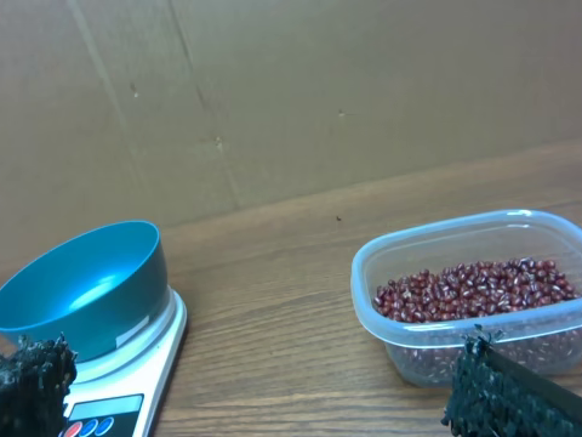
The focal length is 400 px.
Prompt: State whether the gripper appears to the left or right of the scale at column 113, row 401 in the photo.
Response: Right

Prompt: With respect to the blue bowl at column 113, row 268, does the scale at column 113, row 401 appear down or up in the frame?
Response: Down

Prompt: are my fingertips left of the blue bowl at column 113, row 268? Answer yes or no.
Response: No

